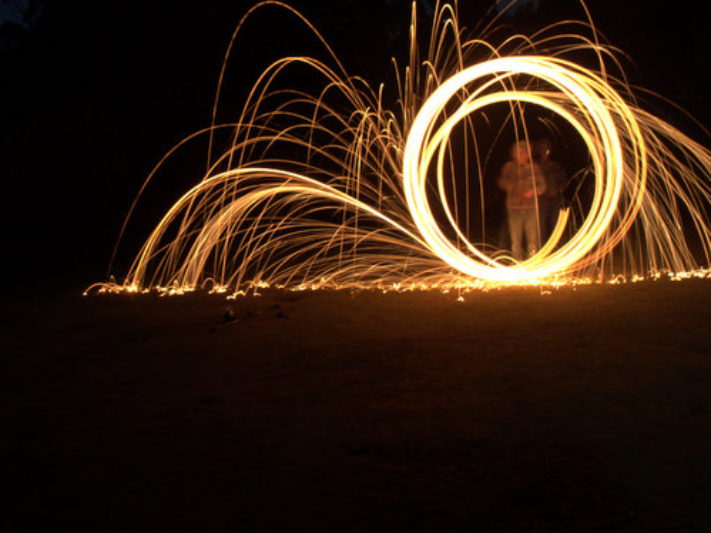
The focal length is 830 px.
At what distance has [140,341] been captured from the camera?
22.2 ft

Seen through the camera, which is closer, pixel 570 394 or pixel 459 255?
pixel 570 394

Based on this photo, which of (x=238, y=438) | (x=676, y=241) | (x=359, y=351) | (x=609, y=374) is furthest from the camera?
(x=676, y=241)

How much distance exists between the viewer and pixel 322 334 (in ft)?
21.6

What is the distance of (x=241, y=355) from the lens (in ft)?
19.7

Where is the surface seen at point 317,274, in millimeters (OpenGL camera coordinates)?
(-517, -105, -11066)

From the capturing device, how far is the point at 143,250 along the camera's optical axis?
1386cm

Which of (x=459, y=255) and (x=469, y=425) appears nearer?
(x=469, y=425)

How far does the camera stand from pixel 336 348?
237 inches

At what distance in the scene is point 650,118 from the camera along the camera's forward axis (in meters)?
9.25

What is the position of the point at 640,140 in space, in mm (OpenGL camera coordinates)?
(2651, 1174, -7816)

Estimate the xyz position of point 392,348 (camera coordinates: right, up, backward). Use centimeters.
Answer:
(26, -58, -591)

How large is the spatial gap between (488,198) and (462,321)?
13.2 metres

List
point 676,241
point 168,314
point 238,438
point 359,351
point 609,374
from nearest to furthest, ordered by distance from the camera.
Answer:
point 238,438 → point 609,374 → point 359,351 → point 168,314 → point 676,241

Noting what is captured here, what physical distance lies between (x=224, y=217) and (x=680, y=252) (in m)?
6.56

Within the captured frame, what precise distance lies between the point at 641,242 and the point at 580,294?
6284mm

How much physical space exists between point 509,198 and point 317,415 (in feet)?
19.9

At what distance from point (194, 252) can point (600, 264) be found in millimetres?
5182

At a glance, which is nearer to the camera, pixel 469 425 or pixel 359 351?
pixel 469 425

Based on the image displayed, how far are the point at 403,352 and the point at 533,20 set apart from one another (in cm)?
2077

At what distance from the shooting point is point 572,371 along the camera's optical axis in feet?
16.6

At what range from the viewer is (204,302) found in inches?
348

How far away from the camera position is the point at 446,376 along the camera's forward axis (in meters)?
5.09
